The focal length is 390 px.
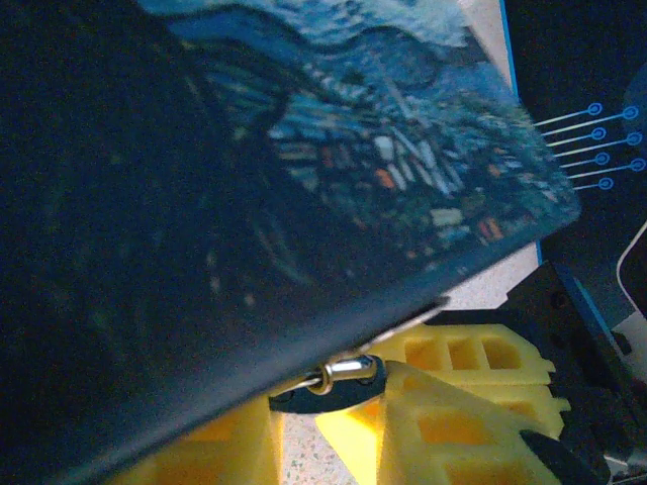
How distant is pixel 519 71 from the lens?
0.638 m

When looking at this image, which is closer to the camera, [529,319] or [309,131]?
[309,131]

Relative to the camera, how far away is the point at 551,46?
60.6cm

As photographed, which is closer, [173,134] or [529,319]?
[173,134]

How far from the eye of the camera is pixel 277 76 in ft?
0.215

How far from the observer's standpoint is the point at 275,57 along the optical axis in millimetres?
66

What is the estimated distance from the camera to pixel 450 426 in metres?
0.070

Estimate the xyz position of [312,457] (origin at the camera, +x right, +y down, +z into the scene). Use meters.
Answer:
(-0.005, 0.104, 0.188)

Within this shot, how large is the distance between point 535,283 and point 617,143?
1.830ft

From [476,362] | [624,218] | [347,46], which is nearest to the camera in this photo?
[347,46]

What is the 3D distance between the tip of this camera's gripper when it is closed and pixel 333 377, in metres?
0.009

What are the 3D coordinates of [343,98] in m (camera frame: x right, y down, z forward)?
(0.004, -0.027, 0.073)

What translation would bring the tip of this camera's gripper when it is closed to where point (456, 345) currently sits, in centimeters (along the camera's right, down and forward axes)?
(4.0, -0.3, 2.7)

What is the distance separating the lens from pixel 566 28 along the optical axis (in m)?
0.591

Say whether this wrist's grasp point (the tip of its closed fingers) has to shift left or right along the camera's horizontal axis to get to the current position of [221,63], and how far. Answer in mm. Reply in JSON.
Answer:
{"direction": "left", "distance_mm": 17}

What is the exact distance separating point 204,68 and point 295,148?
0.018 meters

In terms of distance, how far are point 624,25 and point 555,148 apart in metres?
0.179

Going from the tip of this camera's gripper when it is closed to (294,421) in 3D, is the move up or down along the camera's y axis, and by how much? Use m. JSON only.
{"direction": "down", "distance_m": 0.049}

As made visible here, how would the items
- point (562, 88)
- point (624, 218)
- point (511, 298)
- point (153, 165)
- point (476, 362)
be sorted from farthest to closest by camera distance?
point (562, 88)
point (624, 218)
point (511, 298)
point (476, 362)
point (153, 165)

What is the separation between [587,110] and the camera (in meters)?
0.580

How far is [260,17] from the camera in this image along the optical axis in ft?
0.218

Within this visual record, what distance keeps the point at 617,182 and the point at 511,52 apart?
0.260 meters

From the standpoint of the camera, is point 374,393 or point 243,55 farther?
point 374,393

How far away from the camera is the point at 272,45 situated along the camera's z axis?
0.067 metres

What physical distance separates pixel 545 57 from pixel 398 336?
0.671 meters

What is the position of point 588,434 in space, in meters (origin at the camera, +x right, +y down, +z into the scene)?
(0.069, 0.050, 0.101)

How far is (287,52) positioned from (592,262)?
667 millimetres
